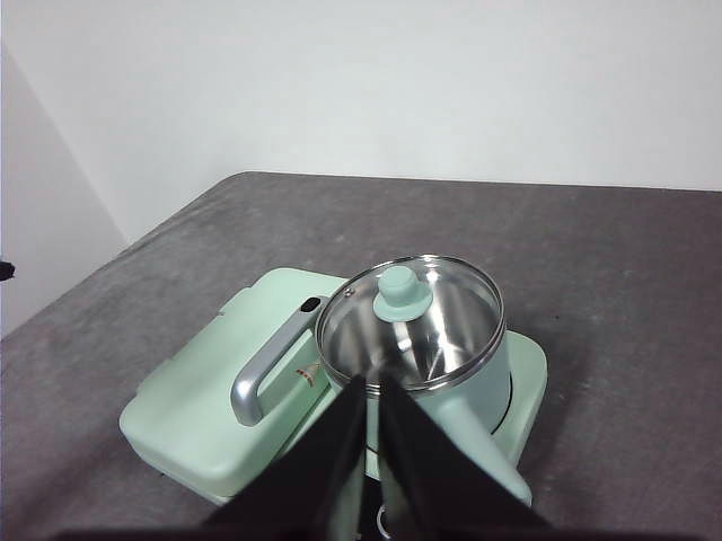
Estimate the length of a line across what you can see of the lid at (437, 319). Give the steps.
Actual span ≈ 15.1 cm
Edge pixels: (318, 349), (502, 303)
Apparent span = √((502 - 318)² + (349 - 303)²) = 190 px
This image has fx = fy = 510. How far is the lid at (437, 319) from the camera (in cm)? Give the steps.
Depth = focal length × actual span / apparent span = 510 × 15.1 / 190 = 40.5 cm
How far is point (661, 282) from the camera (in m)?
0.58
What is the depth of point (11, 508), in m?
0.54
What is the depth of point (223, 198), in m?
1.05
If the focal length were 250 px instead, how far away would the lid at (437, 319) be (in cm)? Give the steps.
Depth = focal length × actual span / apparent span = 250 × 15.1 / 190 = 19.9 cm
